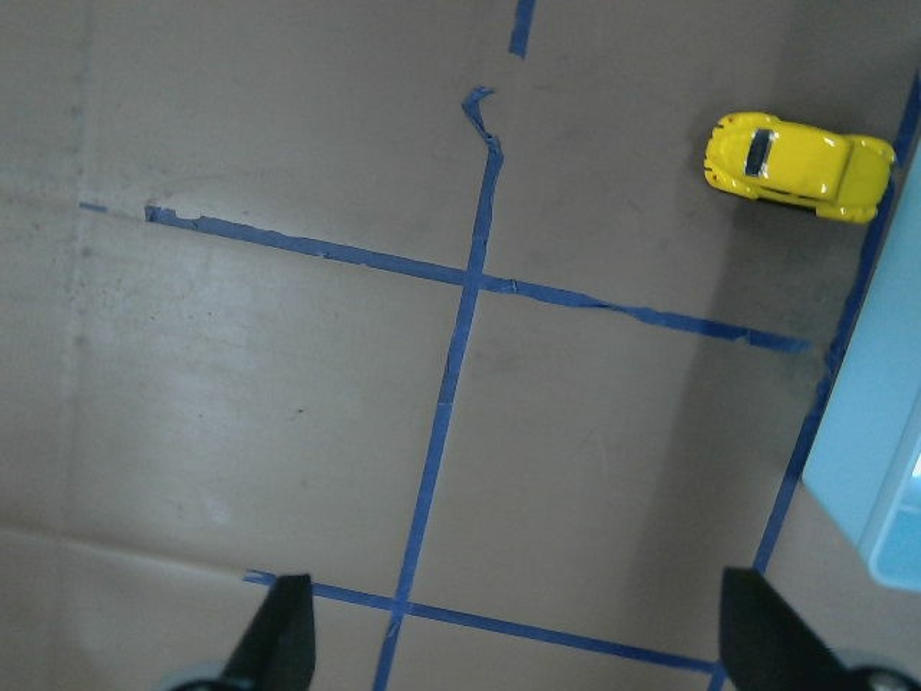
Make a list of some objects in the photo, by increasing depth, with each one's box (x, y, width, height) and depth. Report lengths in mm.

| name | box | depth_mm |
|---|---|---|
| yellow toy car | [704, 112, 191, 111] | 375 |
| light blue plastic bin | [803, 157, 118, 435] | 377 |

